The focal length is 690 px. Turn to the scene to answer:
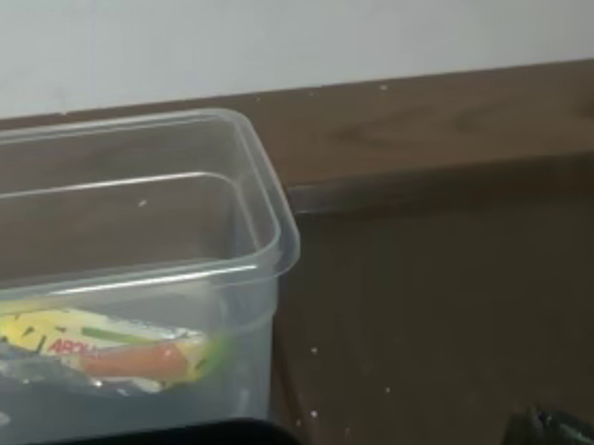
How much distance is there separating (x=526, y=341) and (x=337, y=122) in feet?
0.870

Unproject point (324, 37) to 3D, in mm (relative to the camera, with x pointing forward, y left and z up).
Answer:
(612, -22, 162)

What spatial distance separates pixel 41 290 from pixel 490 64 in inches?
21.28

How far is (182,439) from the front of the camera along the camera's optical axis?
261 millimetres

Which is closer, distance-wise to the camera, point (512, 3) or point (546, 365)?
point (546, 365)

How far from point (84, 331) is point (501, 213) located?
0.301m

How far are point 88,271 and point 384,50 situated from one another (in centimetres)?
37.1

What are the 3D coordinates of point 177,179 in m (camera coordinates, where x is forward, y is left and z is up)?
(0.347, 0.061, 0.022)

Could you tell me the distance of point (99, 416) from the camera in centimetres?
25.8

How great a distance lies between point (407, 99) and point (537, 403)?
335 mm

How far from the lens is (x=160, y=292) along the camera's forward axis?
0.759 ft

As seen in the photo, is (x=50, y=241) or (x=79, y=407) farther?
(x=50, y=241)

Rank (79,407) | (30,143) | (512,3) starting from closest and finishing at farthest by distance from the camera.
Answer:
(79,407), (30,143), (512,3)

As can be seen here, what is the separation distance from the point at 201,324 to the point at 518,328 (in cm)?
18.8

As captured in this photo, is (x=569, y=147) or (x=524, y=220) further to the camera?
(x=569, y=147)

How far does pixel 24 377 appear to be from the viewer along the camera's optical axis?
23.7 centimetres

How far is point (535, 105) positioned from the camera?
597 millimetres

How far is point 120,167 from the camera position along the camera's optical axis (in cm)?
33.7

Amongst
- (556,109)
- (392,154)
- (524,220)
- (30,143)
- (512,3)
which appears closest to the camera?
(30,143)

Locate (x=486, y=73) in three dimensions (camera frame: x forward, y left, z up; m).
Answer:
(0.654, -0.168, 0.136)

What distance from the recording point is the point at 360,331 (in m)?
0.364

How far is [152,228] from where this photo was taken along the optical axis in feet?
1.192

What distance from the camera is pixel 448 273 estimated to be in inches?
16.01
